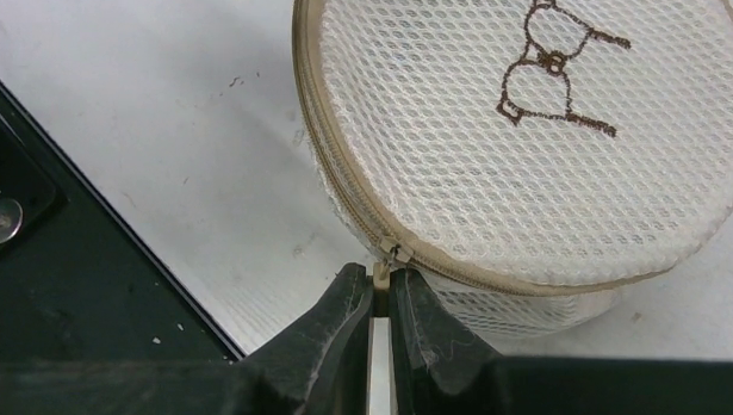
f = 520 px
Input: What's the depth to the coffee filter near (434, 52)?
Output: No coffee filter visible.
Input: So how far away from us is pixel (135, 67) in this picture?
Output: 35.6 centimetres.
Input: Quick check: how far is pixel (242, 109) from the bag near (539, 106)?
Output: 22.2 centimetres.
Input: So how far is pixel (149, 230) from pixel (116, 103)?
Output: 9.7 centimetres.
